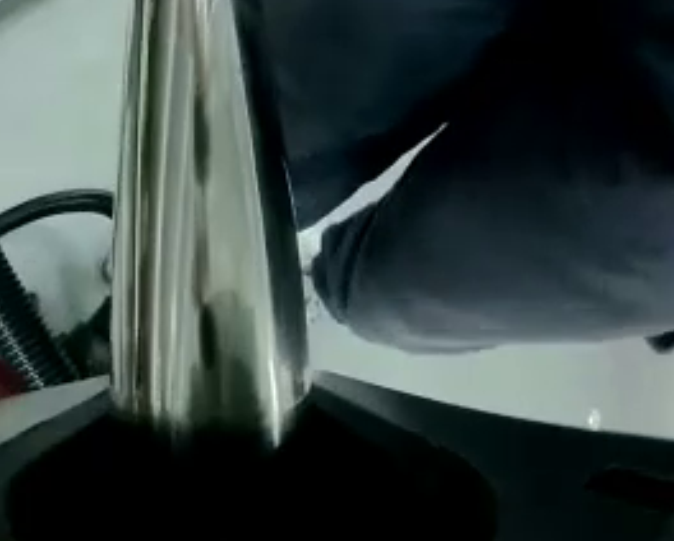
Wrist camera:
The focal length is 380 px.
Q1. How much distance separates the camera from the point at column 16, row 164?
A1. Around 20.1 inches.

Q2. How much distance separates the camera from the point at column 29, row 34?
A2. Around 21.3 inches.

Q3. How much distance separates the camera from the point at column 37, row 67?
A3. Around 21.4 inches.

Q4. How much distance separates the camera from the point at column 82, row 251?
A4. Around 21.7 inches.

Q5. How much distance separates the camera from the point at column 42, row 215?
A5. Around 19.9 inches.

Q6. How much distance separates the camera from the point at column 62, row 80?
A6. Around 22.4 inches.

